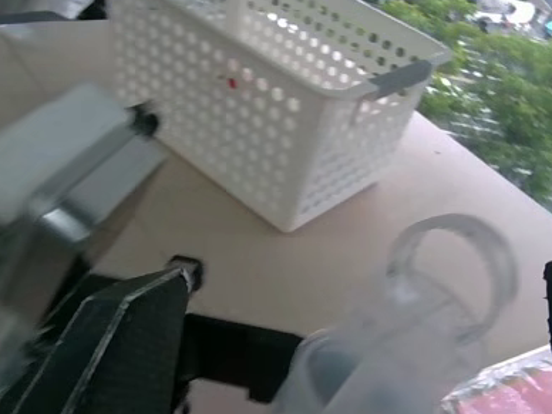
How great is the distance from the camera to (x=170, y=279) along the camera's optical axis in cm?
9.3

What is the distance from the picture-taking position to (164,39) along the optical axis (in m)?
0.467

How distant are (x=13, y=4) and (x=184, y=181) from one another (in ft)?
2.150

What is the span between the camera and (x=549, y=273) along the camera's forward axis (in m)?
0.099

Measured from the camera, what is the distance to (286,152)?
0.435 meters

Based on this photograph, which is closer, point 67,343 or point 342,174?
point 67,343

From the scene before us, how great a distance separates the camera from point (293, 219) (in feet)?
1.546

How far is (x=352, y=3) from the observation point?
0.523 meters

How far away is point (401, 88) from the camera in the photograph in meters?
0.459

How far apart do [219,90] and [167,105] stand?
7.6 centimetres

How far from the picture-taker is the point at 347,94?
0.405m

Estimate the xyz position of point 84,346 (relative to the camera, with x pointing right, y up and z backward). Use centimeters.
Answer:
(-2.4, -1.7, -6.9)

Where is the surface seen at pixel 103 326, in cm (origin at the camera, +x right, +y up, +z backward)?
(-2.2, -1.5, -7.2)

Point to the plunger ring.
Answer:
[454,261]

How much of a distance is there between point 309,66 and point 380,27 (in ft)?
0.288

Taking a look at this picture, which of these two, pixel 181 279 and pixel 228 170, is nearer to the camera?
pixel 181 279

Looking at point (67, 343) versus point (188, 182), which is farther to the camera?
point (188, 182)

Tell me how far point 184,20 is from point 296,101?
0.112 metres
